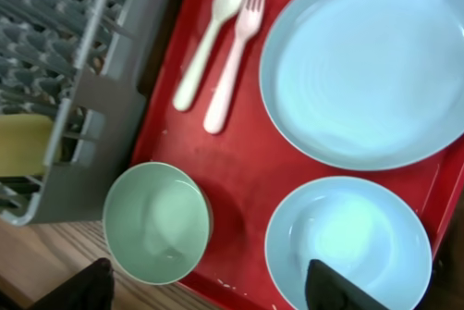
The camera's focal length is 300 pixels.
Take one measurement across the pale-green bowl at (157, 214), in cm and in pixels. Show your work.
Real size ≈ 11.8 cm
Edge pixels: (157, 162), (157, 284)
Size in pixels = 284 - 162 = 122 px
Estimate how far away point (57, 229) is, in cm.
40.0
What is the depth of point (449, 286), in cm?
24.5
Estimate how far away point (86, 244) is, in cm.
38.2
